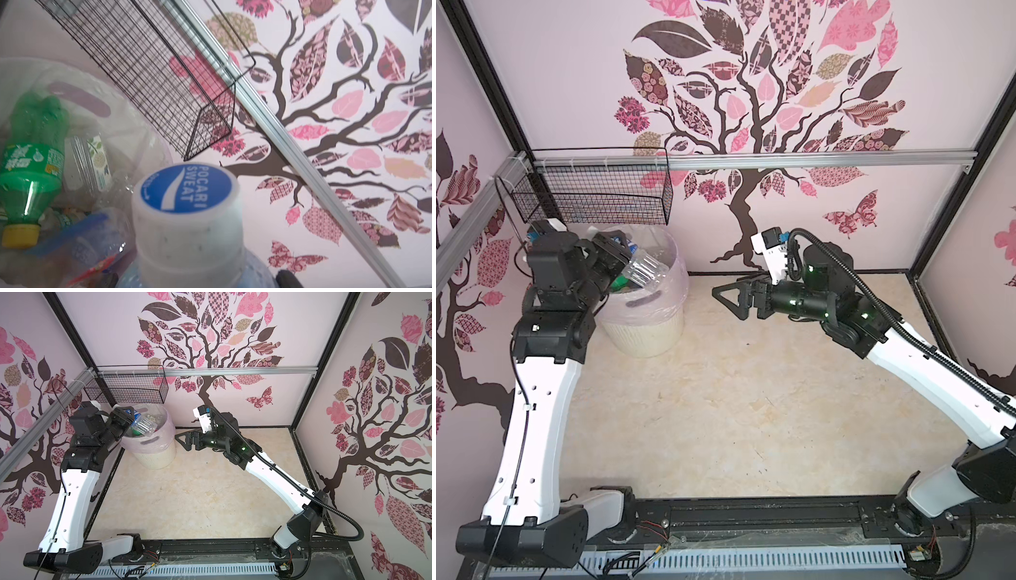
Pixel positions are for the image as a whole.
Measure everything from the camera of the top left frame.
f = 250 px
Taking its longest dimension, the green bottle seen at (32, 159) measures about 17.4 cm.
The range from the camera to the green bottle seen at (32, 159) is 25.9 cm.
